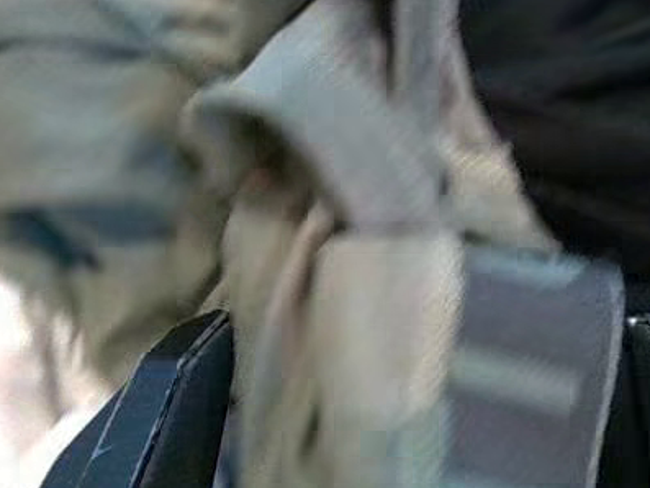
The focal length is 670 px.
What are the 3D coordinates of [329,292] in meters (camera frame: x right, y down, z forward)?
(0.001, 0.006, 0.089)

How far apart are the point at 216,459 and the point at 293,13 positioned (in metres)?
0.066

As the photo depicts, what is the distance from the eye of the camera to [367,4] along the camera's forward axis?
0.314 feet

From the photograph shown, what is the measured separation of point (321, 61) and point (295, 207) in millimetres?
21

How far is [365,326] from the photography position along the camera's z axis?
8.6 cm

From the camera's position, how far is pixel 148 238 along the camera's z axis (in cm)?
13.0

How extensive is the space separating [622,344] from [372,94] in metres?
0.051

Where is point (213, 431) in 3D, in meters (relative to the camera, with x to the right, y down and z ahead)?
(-0.014, 0.024, 0.087)

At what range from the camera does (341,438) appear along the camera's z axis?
0.085 m

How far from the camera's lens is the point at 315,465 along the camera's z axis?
8.8cm

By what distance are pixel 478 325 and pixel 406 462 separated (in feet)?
0.066

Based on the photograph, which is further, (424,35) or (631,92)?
(631,92)

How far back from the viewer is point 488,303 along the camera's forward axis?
8.8cm

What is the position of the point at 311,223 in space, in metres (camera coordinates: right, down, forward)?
(-0.002, -0.003, 0.093)

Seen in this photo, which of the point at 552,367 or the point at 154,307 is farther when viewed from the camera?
the point at 154,307

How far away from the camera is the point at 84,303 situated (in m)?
0.137

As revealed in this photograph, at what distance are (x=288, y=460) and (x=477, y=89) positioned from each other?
0.252 feet

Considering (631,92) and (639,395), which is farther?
(631,92)

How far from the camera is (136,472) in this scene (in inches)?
2.74

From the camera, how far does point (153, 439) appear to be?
0.073 metres
